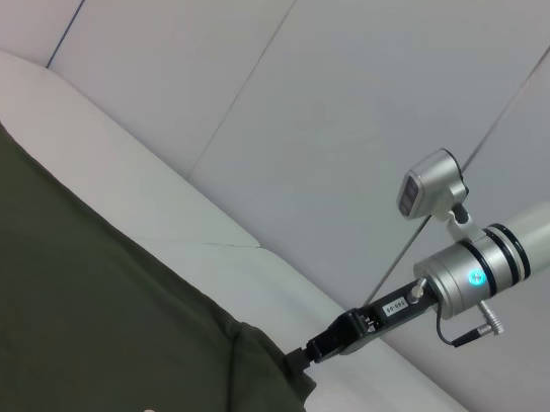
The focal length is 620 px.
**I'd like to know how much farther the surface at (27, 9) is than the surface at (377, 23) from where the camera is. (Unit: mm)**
156

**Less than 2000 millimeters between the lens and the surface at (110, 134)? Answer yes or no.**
Yes.

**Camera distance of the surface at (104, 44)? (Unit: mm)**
1139

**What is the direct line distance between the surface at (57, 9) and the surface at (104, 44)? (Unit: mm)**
99

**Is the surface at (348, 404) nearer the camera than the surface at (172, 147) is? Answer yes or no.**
Yes.

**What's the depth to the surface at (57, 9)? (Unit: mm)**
1120

